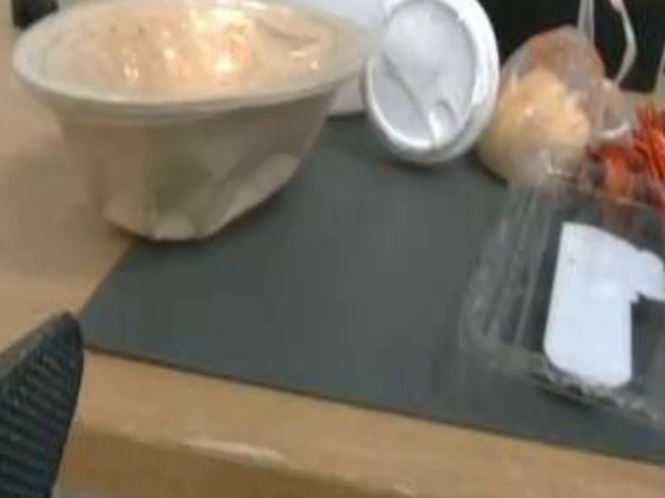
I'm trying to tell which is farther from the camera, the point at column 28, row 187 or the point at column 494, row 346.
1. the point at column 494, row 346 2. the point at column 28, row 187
2
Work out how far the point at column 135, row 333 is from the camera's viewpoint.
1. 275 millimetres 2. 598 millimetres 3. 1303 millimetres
1
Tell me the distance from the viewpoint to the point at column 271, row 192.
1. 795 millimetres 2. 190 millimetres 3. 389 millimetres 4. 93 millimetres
3
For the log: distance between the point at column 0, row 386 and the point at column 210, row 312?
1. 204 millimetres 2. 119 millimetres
1
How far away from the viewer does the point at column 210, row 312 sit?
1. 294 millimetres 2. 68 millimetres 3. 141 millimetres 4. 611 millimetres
1
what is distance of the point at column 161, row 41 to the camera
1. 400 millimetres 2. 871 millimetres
1
